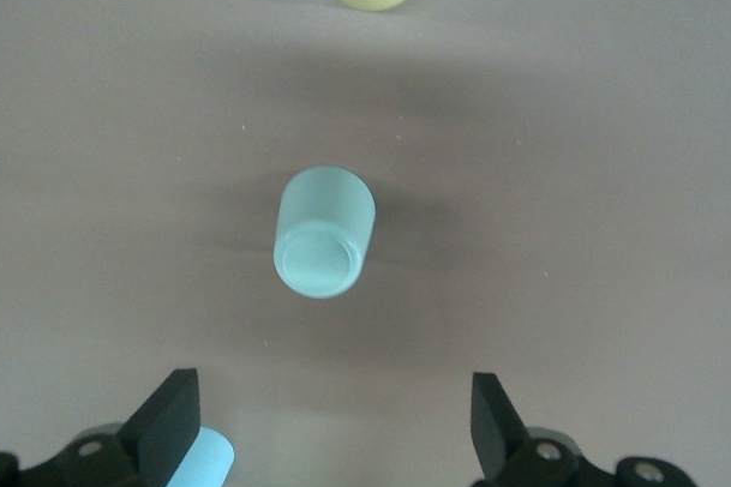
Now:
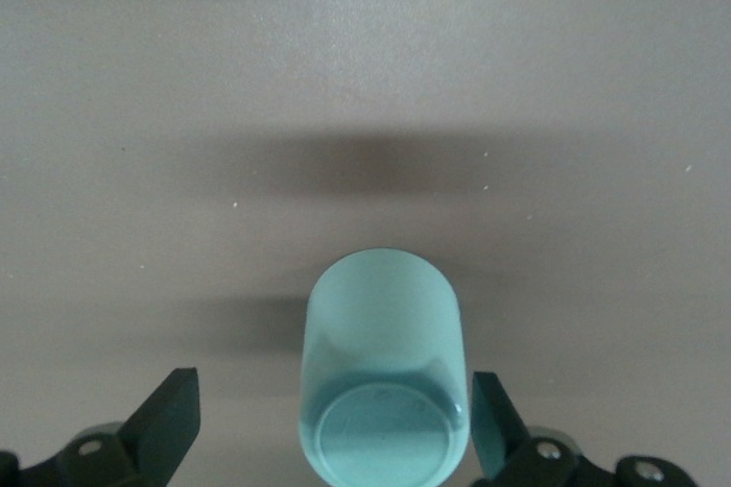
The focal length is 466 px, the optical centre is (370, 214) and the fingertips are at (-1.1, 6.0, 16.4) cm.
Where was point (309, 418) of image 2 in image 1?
[279, 247]
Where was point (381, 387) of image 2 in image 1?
[319, 236]
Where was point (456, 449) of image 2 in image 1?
[353, 271]
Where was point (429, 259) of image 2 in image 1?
[365, 181]
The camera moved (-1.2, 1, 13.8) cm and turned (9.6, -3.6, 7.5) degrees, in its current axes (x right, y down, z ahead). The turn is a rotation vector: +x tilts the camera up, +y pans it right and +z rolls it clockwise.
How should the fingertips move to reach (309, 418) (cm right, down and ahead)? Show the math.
In image 1: (279, 247)
Lens distortion: small
With the camera's turn undone = (279, 247) rotated by (-9.6, 3.6, -7.5) degrees = (317, 336)
Shift in y = 336 − 418 = -82 px
Pixels from centre = 336 − 214 = 122 px
Depth = (focal length × move down − pixels from centre × move ahead) ÷ shift = (466 × 1 − 122 × 13.8) ÷ (-82) = (466 − 1683.6) ÷ (-82) = -1217.6 ÷ (-82) = 14.8 cm
Right of the camera = (x − centre x) × depth ÷ focal length = (309 − 370) × 14.8 ÷ 466 = -1.9 cm
Down from the camera = (y − centre y) × depth ÷ focal length = (418 − 214) × 14.8 ÷ 466 = 6.5 cm
Offset = (right, down, depth) − fingertips = (-1.9, 6.5, 14.8) − (-1.1, 6.0, 16.4) = (-0.8, 0.5, -1.6) cm
Would the fingertips close on that exact spot? yes
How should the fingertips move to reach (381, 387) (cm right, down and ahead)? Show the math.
In image 1: (319, 236)
Lens distortion: small
With the camera's turn undone = (319, 236) rotated by (-9.6, 3.6, -7.5) degrees = (356, 320)
Shift in y = 320 − 387 = -67 px
Pixels from centre = 320 − 214 = 106 px
Depth = (focal length × move down − pixels from centre × move ahead) ÷ shift = (466 × 1 − 106 × 13.8) ÷ (-67) = (466 − 1462.8) ÷ (-67) = -996.8 ÷ (-67) = 14.9 cm
Right of the camera = (x − centre x) × depth ÷ focal length = (381 − 370) × 14.9 ÷ 466 = 0.4 cm
Down from the camera = (y − centre y) × depth ÷ focal length = (387 − 214) × 14.9 ÷ 466 = 5.5 cm
Offset = (right, down, depth) − fingertips = (0.4, 5.5, 14.9) − (-1.1, 6.0, 16.4) = (1.5, -0.5, -1.5) cm
Would the fingertips close on that exact spot? yes
